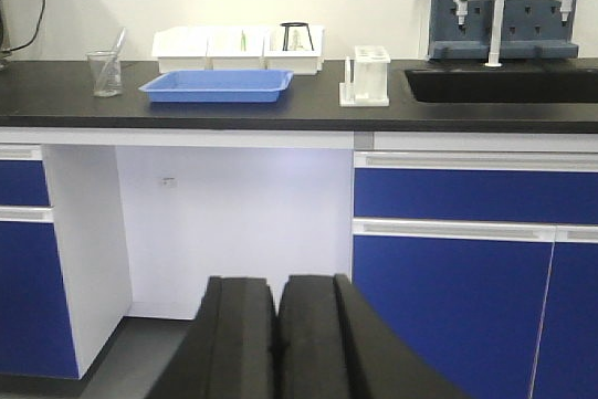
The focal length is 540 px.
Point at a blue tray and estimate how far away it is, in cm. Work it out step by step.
Pixel: (159, 92)
Opposite edges: (144, 86), (287, 86)
Size in the image = 287 - 144 = 143 px
Real size ≈ 33.0 cm
Depth = focal length × real size / size in the image = 540 × 33.0 / 143 = 124.6 cm
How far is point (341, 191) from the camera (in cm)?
149.9
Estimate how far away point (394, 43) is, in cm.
170.2
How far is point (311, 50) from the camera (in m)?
1.584
